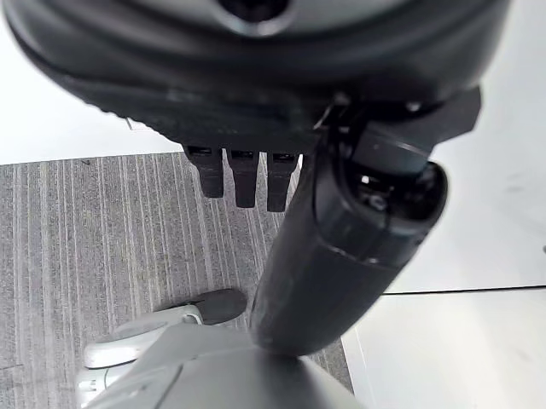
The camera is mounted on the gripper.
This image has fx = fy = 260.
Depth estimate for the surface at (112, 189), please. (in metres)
0.603 metres
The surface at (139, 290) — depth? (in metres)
0.566 metres
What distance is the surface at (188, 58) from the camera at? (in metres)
0.045 metres
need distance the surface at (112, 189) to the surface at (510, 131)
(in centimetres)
71.0 centimetres
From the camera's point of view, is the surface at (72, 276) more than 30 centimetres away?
yes
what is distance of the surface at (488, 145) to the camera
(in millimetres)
244 millimetres
